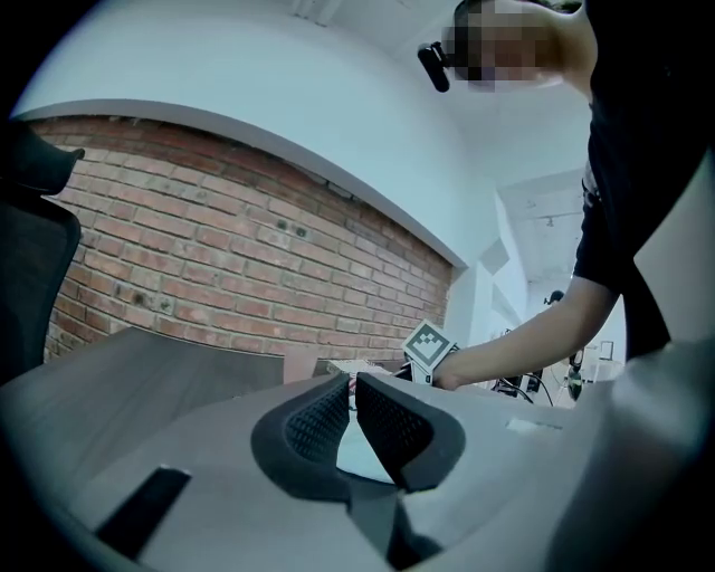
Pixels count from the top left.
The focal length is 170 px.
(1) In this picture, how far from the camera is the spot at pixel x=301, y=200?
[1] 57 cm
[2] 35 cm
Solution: 1
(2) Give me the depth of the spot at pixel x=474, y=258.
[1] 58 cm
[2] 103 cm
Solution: 2
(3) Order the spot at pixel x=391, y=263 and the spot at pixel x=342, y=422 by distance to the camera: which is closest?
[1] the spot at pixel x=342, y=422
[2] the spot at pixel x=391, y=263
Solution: 1
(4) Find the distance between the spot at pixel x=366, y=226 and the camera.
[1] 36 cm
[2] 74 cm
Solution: 2
